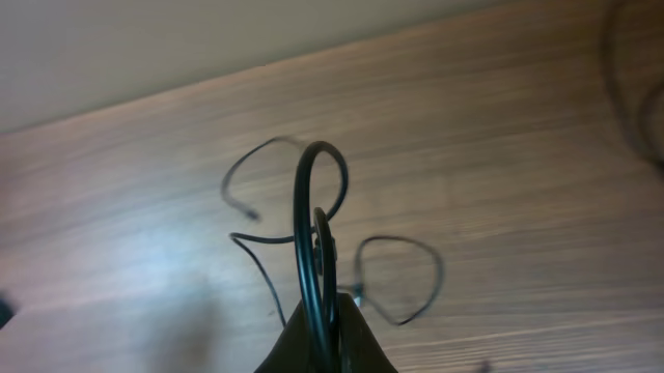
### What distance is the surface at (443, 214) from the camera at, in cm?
That's 47.6 cm.

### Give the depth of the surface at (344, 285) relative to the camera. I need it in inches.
The camera is 18.4 in from the surface at (344, 285).

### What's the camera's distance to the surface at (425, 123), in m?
It's roughly 0.530 m from the lens.

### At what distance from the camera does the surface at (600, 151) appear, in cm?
It's roughly 46.5 cm from the lens.

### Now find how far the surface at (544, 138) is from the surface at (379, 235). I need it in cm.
Somewhere around 28.0 cm.

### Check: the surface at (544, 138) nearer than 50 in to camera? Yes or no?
Yes.

